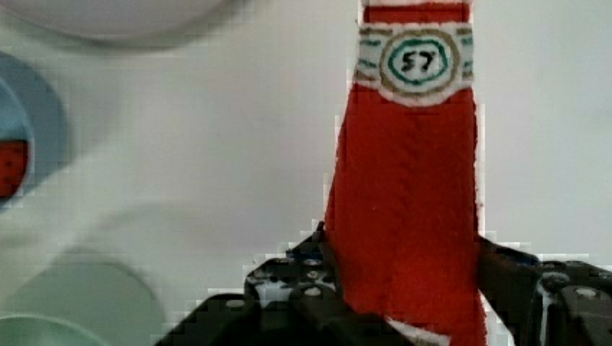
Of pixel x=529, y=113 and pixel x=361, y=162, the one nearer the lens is pixel x=361, y=162.
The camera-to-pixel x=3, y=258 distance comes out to 310 mm.
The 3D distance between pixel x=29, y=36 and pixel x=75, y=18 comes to 43 mm.
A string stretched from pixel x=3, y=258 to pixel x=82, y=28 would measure 170 mm.
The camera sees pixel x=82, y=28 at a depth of 306 mm.
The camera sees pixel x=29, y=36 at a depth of 320 mm.
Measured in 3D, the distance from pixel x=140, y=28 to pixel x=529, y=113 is 270 mm.
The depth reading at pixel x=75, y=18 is 308 mm.
